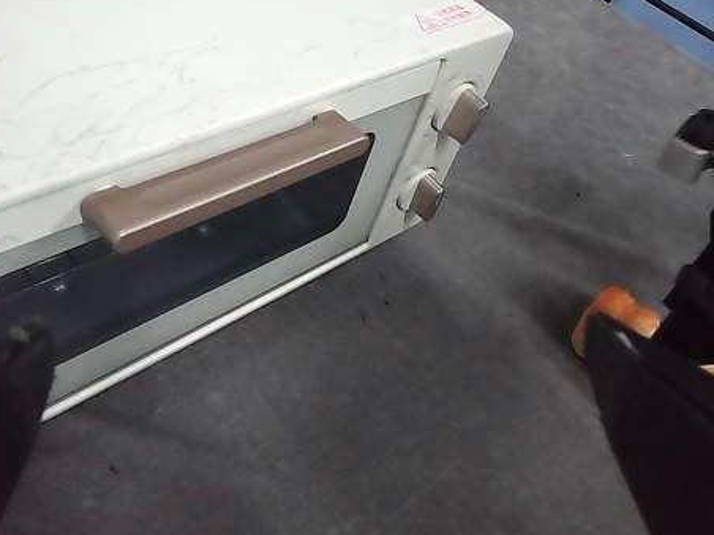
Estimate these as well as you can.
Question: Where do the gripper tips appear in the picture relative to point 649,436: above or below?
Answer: above

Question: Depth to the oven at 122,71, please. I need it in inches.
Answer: 12.7 inches

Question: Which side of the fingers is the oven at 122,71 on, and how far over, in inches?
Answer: 3.6 inches left

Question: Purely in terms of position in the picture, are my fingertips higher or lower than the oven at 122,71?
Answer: lower

